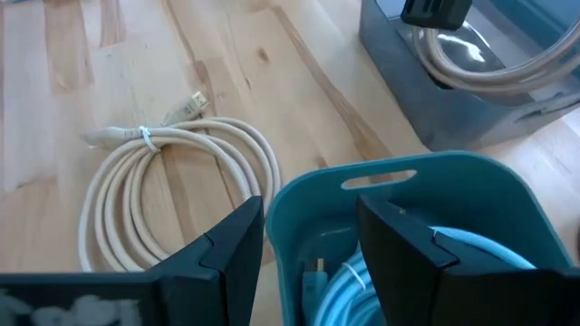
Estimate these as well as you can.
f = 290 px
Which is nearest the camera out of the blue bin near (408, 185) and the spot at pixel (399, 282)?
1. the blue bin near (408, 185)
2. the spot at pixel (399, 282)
2. the spot at pixel (399, 282)
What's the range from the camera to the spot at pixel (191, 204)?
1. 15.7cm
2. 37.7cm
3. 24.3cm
3. 24.3cm
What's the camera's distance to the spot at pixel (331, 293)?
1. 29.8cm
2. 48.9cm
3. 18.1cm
3. 18.1cm
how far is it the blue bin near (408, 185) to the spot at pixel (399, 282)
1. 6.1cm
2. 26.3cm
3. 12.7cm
3. 12.7cm
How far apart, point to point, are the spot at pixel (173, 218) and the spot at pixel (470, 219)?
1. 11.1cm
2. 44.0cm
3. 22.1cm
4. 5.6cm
3. 22.1cm
